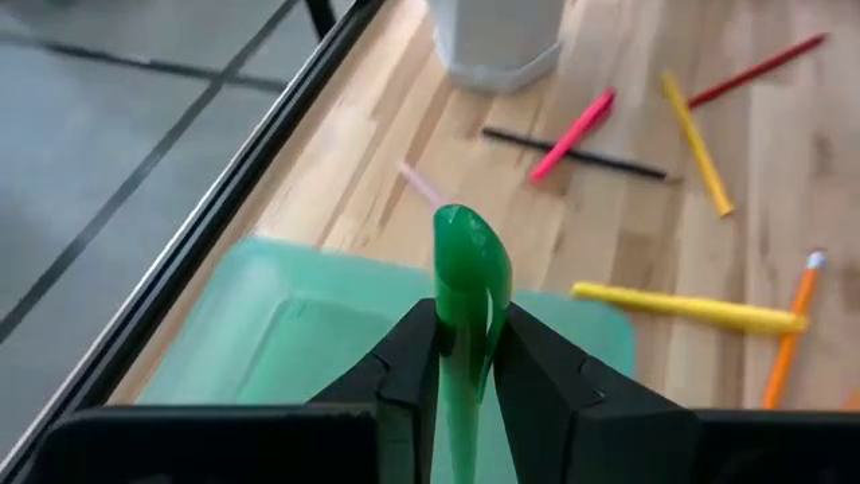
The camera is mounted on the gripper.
Q: On screen, must the green pen at x=468, y=269 move down or up to reach the dark pencil at x=575, y=152?
[A] up
[B] down
A: A
Q: Which direction, right or left, would a robot push the pale pink pen at x=419, y=184 to get it to the dark pencil at x=575, y=152?
[A] right
[B] left
A: A
Q: For reaching the pale pink pen at x=419, y=184, does the green pen at x=468, y=269 go up or down in the picture?
[A] up
[B] down
A: A
Q: With respect to the camera, is the green pen at x=468, y=269 moved farther or closer when it's brought to the dark pencil at x=575, y=152?
[A] closer
[B] farther
A: B
